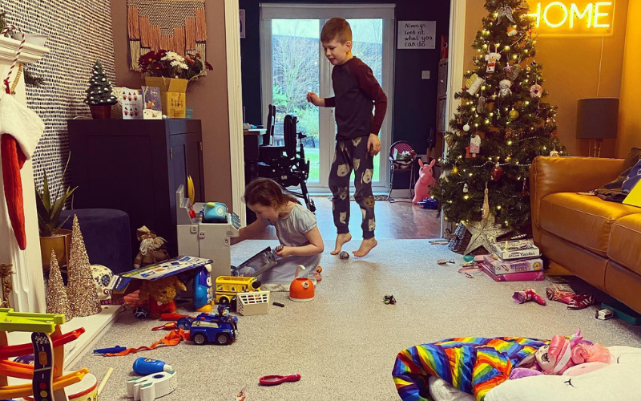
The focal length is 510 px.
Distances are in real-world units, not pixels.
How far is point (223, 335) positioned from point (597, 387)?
4.56 feet

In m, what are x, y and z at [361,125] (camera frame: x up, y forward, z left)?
(0.49, 3.28, -0.27)

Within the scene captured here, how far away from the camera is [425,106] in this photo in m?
6.64

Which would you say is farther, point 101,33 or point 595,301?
point 101,33

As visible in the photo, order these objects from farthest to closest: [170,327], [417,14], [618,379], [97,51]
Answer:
[417,14], [97,51], [170,327], [618,379]

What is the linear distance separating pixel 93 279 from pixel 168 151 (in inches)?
33.2

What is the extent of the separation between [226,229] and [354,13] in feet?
15.8

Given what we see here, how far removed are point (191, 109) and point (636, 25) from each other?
3271 mm

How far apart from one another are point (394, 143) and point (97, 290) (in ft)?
15.6

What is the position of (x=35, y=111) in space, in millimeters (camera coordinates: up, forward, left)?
(457, 2588, 1457)

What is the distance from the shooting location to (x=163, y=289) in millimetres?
2318

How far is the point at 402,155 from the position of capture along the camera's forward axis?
6.27 metres

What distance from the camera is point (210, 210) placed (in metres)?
2.64

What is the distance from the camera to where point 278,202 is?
106 inches

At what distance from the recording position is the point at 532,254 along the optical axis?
296cm

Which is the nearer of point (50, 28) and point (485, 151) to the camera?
point (50, 28)

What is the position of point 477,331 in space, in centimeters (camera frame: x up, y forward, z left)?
(-57, 219, -68)

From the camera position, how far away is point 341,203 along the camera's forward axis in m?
3.40

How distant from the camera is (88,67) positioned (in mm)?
3289

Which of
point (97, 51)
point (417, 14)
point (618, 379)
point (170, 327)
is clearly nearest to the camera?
point (618, 379)

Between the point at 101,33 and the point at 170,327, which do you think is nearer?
the point at 170,327

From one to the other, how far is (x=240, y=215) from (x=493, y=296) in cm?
206

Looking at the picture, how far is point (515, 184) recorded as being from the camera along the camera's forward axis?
347cm
